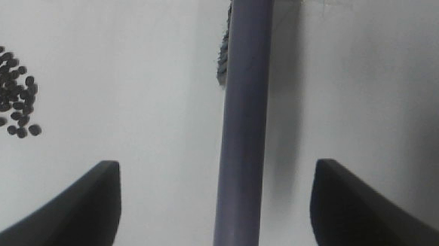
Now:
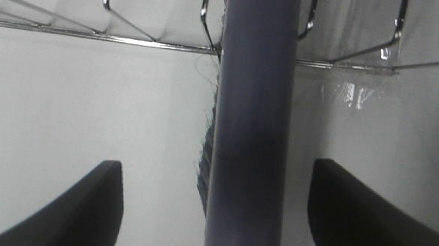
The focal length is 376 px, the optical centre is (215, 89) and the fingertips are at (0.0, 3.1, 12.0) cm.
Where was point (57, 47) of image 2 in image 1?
out of view
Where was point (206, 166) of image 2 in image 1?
[222, 63]
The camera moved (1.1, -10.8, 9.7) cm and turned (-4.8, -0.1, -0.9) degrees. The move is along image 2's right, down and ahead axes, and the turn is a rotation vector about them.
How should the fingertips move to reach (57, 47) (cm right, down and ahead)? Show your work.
In image 1: out of view, so can't triangulate
Depth by eye ≈ 25.0 cm
Right of the camera = (x - centre x) × depth / focal length = (57 - 215) × 25.0 / 376 = -10.5 cm
Down from the camera = (y - centre y) × depth / focal length = (47 - 89) × 25.0 / 376 = -2.8 cm
From the fingertips = (right, down, depth) - fingertips = (-10.5, -2.8, 25.0) - (0.0, 3.1, 12.0) = (-10.5, -5.9, 13.0) cm
Between the fingers? no
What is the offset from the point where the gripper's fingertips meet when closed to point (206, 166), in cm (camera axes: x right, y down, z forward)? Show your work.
In image 1: (222, 63)
Lens distortion: small
With the camera's turn undone = (222, 63) rotated by (4.8, 0.1, 0.9) degrees = (223, 31)
Disparity in y = 31 - 166 = -135 px
Pixels from centre = 31 - 89 = -58 px
Depth = (focal length × move down - pixels from centre × move ahead) / disparity = (376 × (-10.8) - (-58) × 9.7) / (-135) = (-4060.8 - (-562.6)) / (-135) = -3498.2 / (-135) = 25.9 cm
Right of the camera = (x - centre x) × depth / focal length = (206 - 215) × 25.9 / 376 = -0.6 cm
Down from the camera = (y - centre y) × depth / focal length = (166 - 89) × 25.9 / 376 = 5.3 cm
From the fingertips = (right, down, depth) - fingertips = (-0.6, 5.3, 25.9) - (0.0, 3.1, 12.0) = (-0.6, 2.2, 13.9) cm
Between the fingers? no
